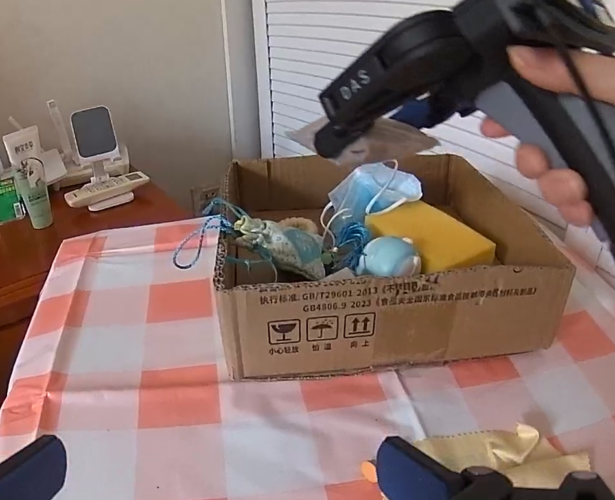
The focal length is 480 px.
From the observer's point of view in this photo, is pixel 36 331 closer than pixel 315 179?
Yes

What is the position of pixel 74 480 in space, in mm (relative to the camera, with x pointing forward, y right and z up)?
(239, -136, -135)

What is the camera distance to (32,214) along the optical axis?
2.079 ft

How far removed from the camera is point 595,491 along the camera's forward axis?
7.6cm

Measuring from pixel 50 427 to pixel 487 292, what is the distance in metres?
0.30

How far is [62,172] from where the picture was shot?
0.76 metres

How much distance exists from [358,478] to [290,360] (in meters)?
0.09

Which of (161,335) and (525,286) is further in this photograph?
(161,335)

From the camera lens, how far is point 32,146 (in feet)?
1.97

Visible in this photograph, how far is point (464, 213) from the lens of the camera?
0.51 metres

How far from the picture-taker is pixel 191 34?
945mm

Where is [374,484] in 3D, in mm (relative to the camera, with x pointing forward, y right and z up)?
(253, 42, -131)

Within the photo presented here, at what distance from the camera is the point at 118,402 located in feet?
0.97

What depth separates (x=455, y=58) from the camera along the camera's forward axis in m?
0.19

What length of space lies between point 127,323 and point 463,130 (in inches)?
20.91

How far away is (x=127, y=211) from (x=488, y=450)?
0.60 meters

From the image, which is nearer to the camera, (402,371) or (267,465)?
(267,465)

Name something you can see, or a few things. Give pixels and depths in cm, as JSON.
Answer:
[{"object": "box", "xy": [396, 312], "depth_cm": 30.5}, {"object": "checked tablecloth", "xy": [162, 384], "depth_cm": 31.5}]
